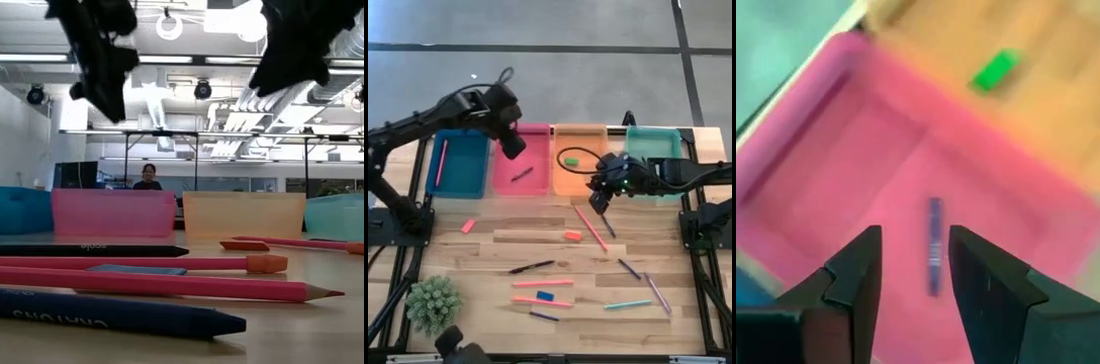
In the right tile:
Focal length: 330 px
Prompt: how far r the fingers from the dark purple crayon at x=934, y=257
Response: Around 19.7 cm to the dark purple crayon at x=934, y=257.

Prompt: If the end effector travels 30 cm straight along where it's pointed, does it stop short of the green eraser at x=995, y=71? Write 1 for yes and 0 for no.
Response: 0

Prompt: need to line up on the green eraser at x=995, y=71, how much each way
Response: You'd go 8.8 cm to the right and 5.1 cm up.

Prompt: Are my fingertips within 52 cm of the pink bin at x=767, y=172? Write 1 for yes and 0 for no.
Response: 1

